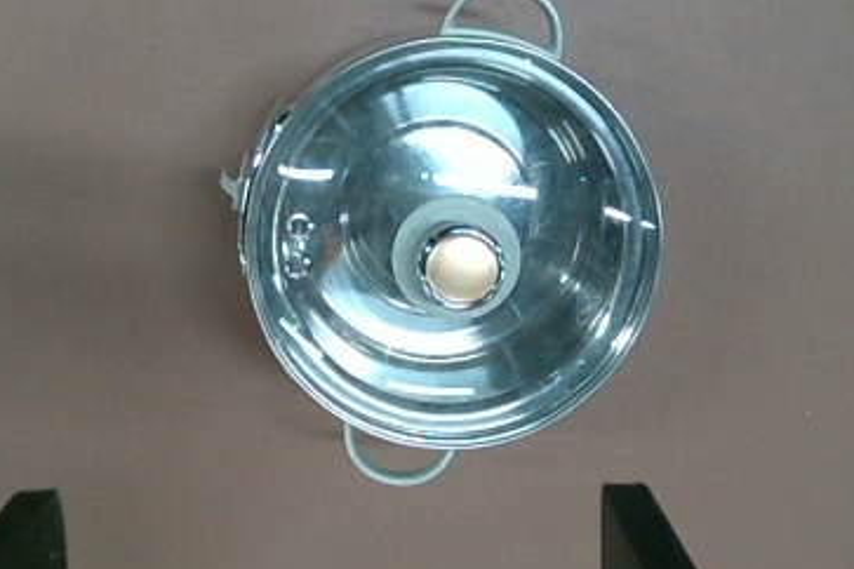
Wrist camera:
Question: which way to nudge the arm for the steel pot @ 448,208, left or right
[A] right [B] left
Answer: [A]

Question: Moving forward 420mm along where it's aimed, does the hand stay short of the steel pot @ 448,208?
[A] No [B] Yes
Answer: [A]

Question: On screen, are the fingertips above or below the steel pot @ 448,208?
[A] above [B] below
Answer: [B]

